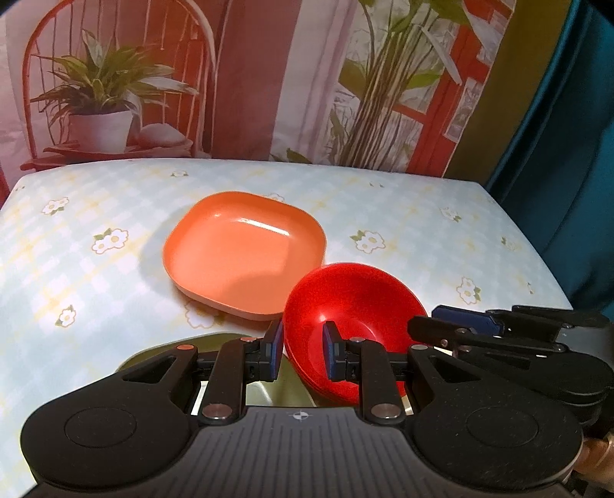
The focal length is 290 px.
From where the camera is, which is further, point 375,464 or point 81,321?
point 81,321

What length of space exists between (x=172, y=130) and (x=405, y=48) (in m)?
0.45

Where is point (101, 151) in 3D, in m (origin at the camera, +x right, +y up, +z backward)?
(-0.388, 0.208, -0.429)

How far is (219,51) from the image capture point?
35.7cm

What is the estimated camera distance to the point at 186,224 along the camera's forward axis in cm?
27.9

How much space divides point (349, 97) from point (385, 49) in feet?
0.39

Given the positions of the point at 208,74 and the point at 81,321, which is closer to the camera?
the point at 81,321

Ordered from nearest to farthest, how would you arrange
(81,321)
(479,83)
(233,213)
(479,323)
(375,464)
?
(375,464)
(479,323)
(81,321)
(233,213)
(479,83)

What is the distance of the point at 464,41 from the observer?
0.35 m

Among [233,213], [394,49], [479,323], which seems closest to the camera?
[479,323]

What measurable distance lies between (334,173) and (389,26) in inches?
11.48

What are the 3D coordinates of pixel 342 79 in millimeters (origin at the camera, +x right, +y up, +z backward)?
(73, 313, -428)

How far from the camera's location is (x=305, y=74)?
0.41 meters

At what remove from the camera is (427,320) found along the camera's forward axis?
184 millimetres

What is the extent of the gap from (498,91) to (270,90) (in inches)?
19.82

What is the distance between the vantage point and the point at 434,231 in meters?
0.41

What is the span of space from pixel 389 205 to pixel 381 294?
0.24 meters

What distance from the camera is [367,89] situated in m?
0.44

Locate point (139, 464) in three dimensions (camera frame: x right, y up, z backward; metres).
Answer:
(-0.031, -0.040, -0.037)

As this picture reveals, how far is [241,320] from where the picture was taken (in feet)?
0.83

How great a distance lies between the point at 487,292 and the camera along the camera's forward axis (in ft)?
1.11

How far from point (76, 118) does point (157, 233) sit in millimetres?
357

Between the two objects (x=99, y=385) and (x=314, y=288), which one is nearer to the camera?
(x=99, y=385)
